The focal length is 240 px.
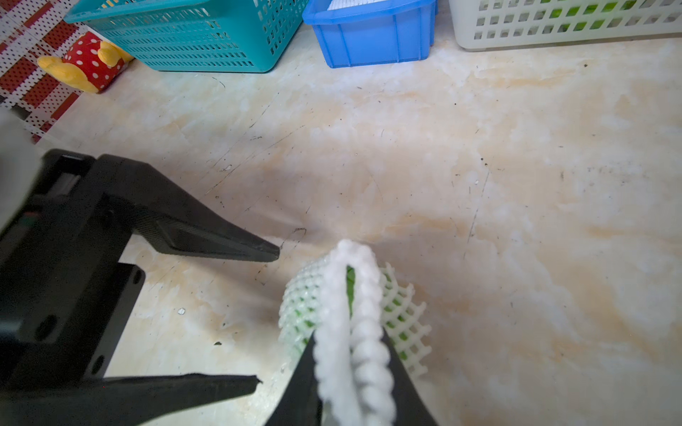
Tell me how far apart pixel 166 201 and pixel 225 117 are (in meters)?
0.244

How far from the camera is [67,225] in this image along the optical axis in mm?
90

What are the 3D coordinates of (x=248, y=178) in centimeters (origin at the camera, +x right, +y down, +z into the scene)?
(-10.3, -3.2, 25.8)

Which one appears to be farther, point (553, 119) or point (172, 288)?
point (172, 288)

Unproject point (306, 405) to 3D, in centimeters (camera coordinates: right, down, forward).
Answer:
(-1.0, 4.8, 6.2)

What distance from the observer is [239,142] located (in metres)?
0.287

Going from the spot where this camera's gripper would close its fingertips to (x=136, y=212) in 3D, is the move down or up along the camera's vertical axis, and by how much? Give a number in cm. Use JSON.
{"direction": "up", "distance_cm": 4.9}

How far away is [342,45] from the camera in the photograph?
0.857 feet

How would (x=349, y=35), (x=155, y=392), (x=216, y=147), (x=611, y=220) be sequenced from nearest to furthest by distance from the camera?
(x=155, y=392) < (x=611, y=220) < (x=349, y=35) < (x=216, y=147)

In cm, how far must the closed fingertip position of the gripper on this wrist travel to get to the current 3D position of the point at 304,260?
11.0

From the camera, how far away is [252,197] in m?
0.245

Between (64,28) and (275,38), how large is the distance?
1.813 feet

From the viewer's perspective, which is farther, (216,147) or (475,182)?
(216,147)

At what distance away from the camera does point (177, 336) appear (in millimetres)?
203

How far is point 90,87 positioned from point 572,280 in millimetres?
716

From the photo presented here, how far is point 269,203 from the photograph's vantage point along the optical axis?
9.27 inches

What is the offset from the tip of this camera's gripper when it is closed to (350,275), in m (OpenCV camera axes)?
(0.002, -0.026, -0.001)

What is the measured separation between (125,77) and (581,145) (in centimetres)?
69.7

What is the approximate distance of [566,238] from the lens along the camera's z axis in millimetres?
156

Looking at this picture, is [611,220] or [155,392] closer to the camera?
[155,392]

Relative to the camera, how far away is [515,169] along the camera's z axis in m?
0.183

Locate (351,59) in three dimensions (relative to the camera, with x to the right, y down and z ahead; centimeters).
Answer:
(1.0, -16.2, 27.8)

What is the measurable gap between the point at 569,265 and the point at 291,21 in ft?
1.294

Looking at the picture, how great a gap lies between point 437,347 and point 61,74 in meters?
0.660

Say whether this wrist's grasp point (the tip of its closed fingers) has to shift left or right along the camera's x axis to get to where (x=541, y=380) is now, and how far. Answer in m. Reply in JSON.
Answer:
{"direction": "right", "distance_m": 0.108}

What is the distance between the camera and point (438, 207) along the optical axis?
0.188 meters

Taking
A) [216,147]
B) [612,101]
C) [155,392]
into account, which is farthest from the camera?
[216,147]
